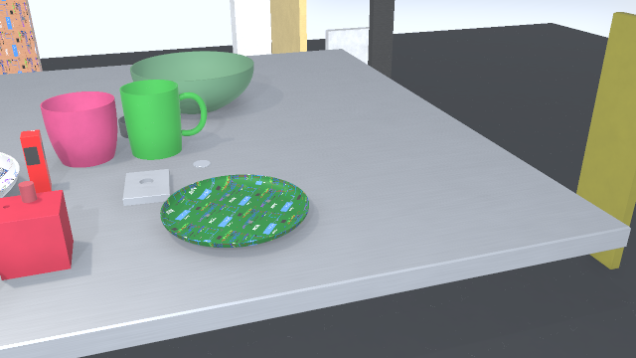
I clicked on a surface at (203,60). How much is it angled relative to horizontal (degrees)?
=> 77
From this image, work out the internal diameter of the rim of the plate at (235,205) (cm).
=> 18
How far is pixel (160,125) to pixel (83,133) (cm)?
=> 11
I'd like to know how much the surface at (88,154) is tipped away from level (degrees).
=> 76
